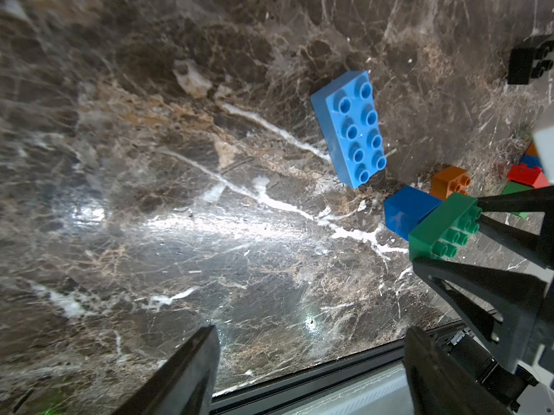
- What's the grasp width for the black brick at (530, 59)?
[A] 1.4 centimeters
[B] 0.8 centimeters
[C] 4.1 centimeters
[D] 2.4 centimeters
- [C] 4.1 centimeters
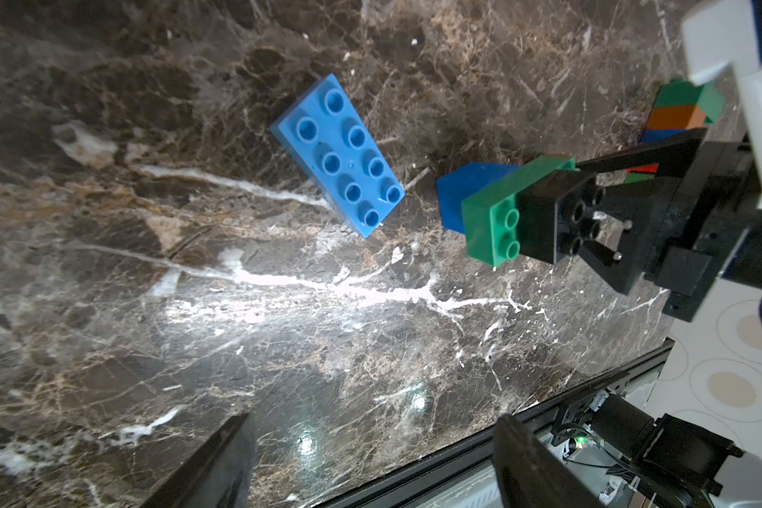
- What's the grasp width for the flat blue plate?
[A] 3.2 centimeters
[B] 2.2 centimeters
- [A] 3.2 centimeters
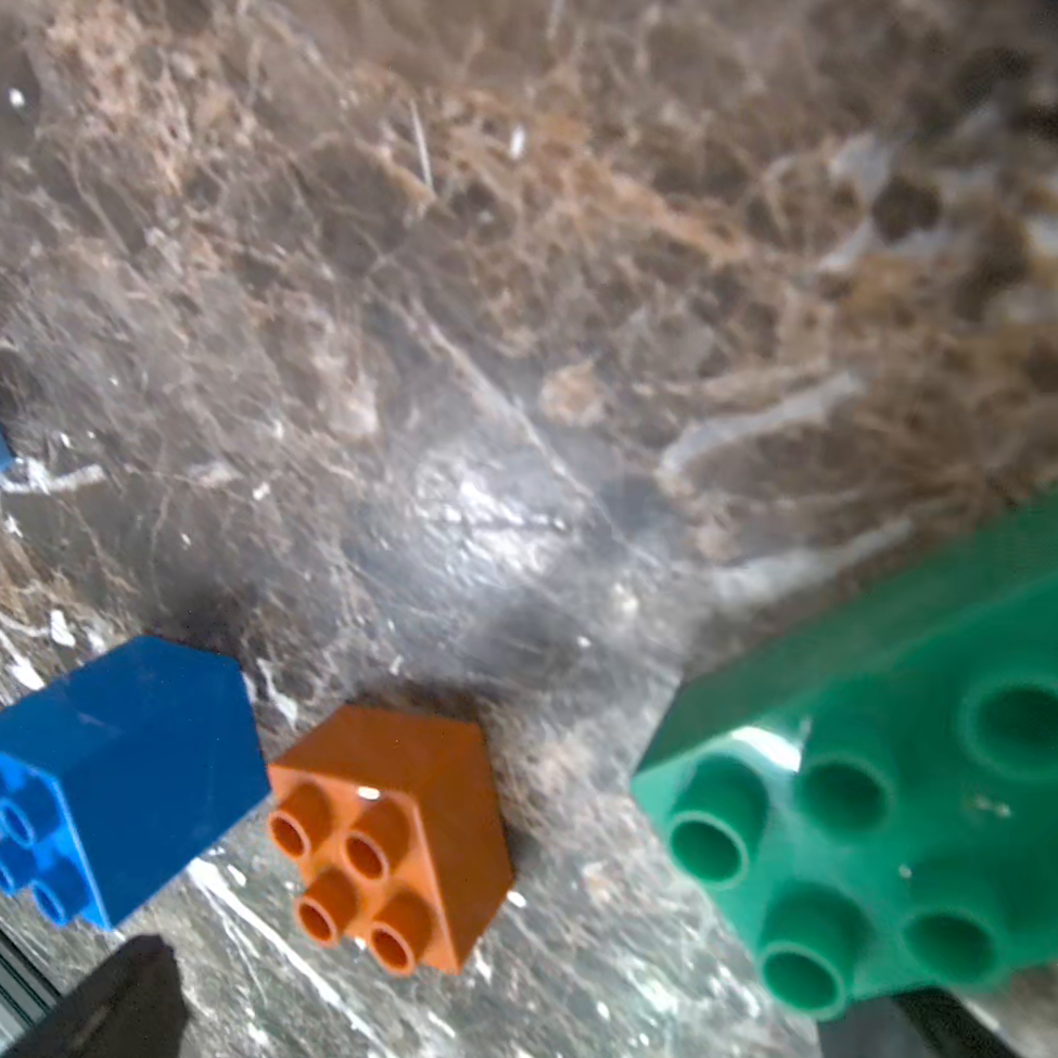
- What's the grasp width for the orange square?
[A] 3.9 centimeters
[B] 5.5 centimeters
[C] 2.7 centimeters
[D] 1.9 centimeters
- [A] 3.9 centimeters
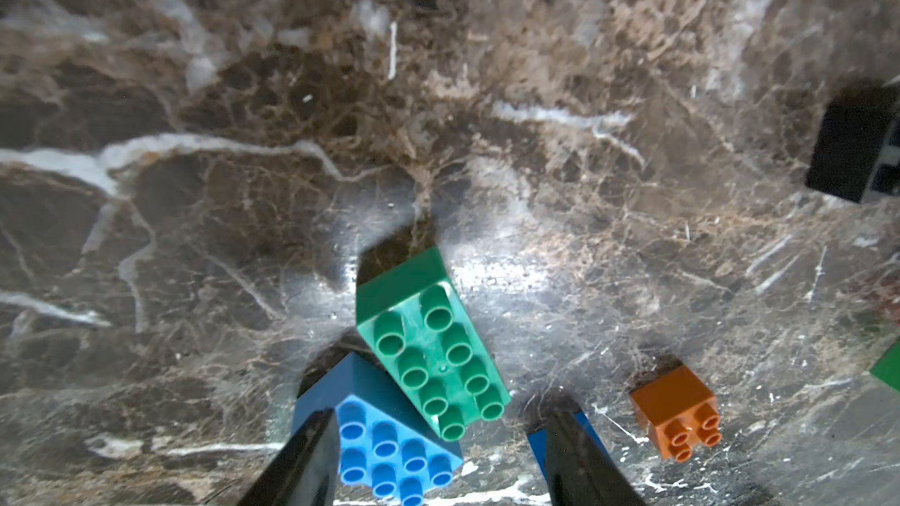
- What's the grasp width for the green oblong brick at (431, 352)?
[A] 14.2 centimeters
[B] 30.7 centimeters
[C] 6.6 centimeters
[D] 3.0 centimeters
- [D] 3.0 centimeters
